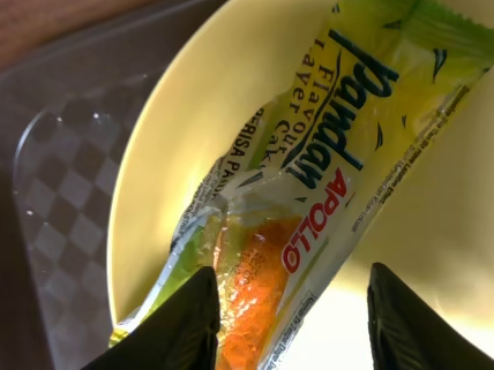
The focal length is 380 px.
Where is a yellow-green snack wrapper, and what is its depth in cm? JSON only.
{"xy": [398, 58], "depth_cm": 9.2}
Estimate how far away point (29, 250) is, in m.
0.148
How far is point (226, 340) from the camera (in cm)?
11.2
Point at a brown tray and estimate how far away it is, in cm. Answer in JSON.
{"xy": [50, 116], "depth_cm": 14.1}
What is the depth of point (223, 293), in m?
0.110
